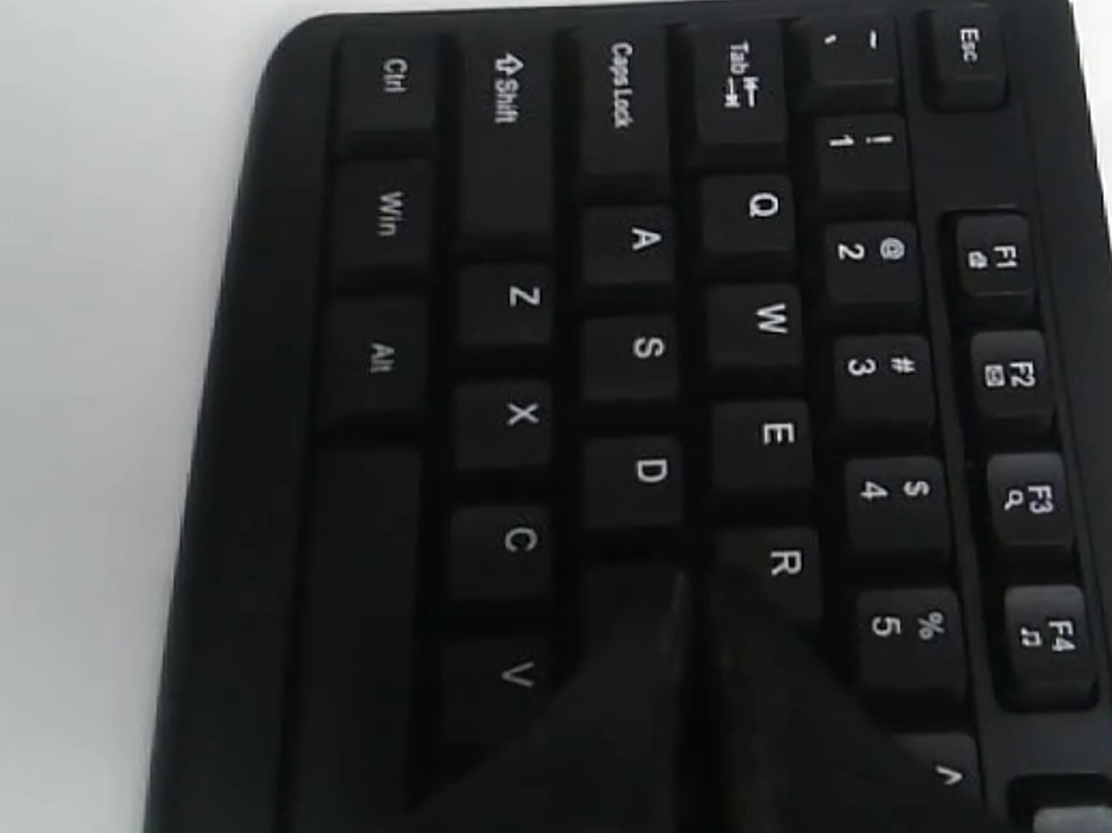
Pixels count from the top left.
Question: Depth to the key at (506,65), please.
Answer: 17.3 centimeters

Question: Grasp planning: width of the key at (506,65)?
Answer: 1.5 centimeters

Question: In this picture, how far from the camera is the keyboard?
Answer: 16.2 centimeters

